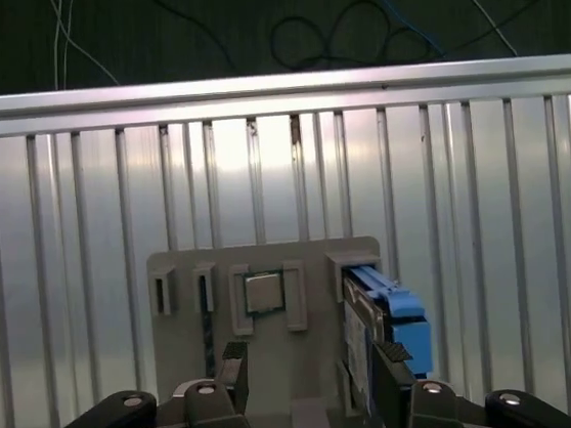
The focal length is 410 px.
**Question:** A pointer held at the disk at (385, 321) should indicate the small square silver chip at (264, 292). Which way in the image does it aim horizontally, right or left?
**Answer:** Left.

**Question:** Seen from the camera, which direction should I sweep my arm to get from the small square silver chip at (264, 292) over to the disk at (385, 321): left or right?
**Answer:** Right.

**Question:** Suppose a depth sensor's output is colored so far things are bright and near things are dark. Which of the disk at (385, 321) or the small square silver chip at (264, 292) shows up darker?
**Answer:** The disk.

